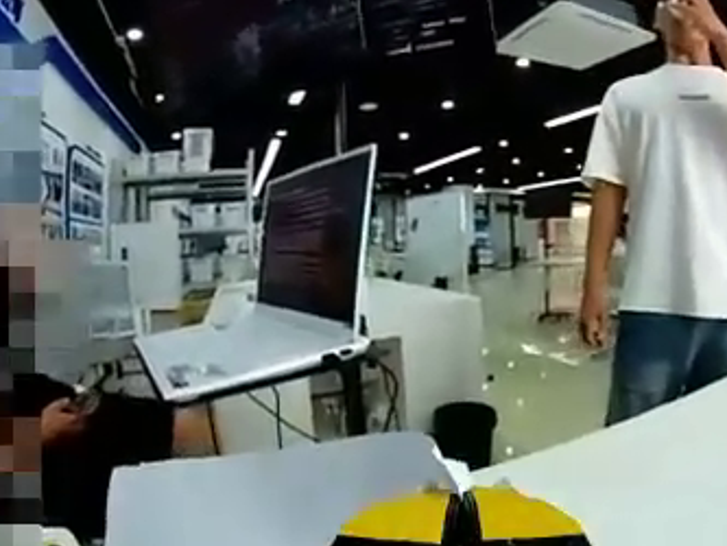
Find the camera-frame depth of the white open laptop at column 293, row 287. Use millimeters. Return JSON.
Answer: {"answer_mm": 700}
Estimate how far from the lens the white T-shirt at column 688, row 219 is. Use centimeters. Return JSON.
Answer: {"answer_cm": 75.4}
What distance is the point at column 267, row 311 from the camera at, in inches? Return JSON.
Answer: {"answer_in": 30.3}
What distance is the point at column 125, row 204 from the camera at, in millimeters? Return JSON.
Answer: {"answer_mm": 4351}
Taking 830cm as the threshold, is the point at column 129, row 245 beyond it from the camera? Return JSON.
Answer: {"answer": false}
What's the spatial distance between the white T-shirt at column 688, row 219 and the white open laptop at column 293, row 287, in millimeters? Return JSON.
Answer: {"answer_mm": 768}
